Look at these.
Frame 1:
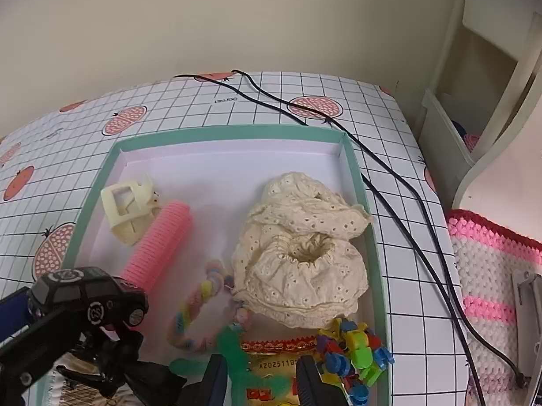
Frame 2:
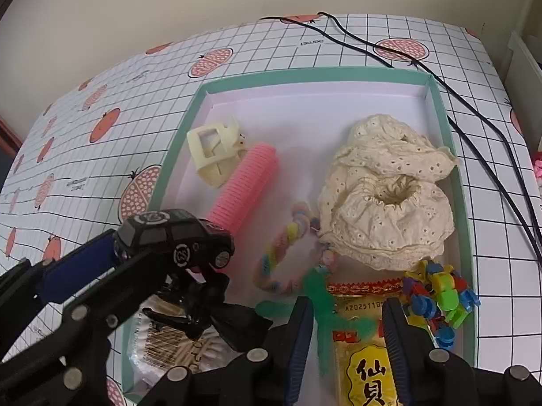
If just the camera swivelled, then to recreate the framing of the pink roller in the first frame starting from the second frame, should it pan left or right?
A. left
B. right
B

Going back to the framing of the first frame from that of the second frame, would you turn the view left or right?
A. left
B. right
B

